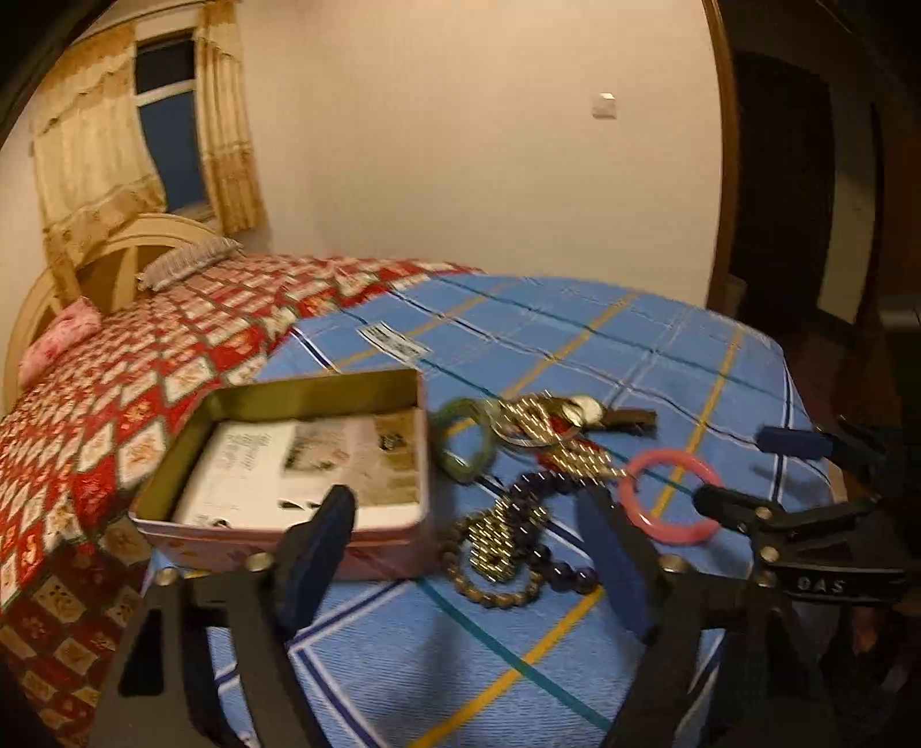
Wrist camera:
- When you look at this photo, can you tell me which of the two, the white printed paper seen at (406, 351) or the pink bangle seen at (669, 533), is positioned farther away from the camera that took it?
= white printed paper
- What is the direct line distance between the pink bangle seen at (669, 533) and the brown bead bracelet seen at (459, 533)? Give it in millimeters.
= 126
